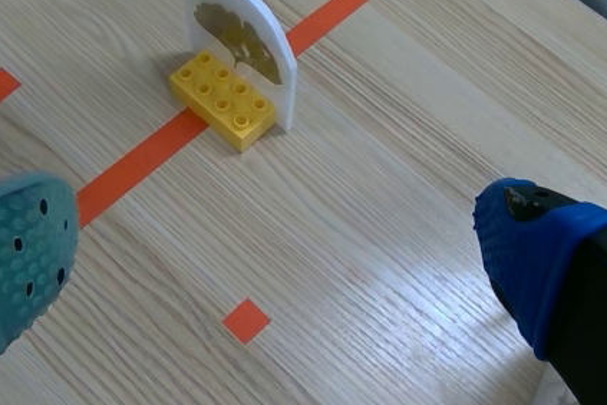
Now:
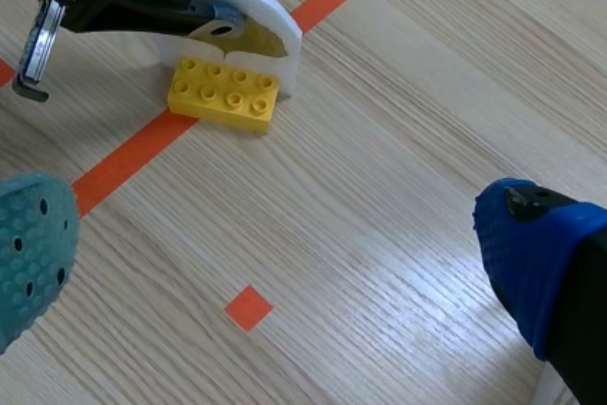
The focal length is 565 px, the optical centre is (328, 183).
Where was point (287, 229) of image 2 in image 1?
[286, 242]
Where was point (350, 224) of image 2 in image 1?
[349, 239]
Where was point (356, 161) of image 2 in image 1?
[355, 176]
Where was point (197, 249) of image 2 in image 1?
[196, 261]
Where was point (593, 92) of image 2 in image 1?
[589, 110]
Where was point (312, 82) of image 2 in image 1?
[312, 97]
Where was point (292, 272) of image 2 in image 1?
[290, 285]
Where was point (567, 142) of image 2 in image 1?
[564, 160]
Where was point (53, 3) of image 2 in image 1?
moved
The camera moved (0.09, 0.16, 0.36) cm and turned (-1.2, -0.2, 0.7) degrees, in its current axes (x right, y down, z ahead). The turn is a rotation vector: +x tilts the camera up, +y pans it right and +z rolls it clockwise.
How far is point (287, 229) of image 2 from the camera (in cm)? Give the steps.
Same point in image 1: (286, 242)
Lens distortion: small
Without the rotation = (286, 242) rotated by (1.2, 0.2, -0.7) degrees = (289, 231)
Parallax in x = 289 − 287 = 2 px, too small to triangulate
Estimated depth ≈ 34.5 cm
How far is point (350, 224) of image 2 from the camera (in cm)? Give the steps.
Same point in image 1: (349, 239)
Lens distortion: small
Without the rotation = (349, 239) rotated by (1.2, 0.2, -0.7) degrees = (352, 227)
Parallax in y = 227 − 224 = 3 px, too small to triangulate
Estimated depth ≈ 35.4 cm
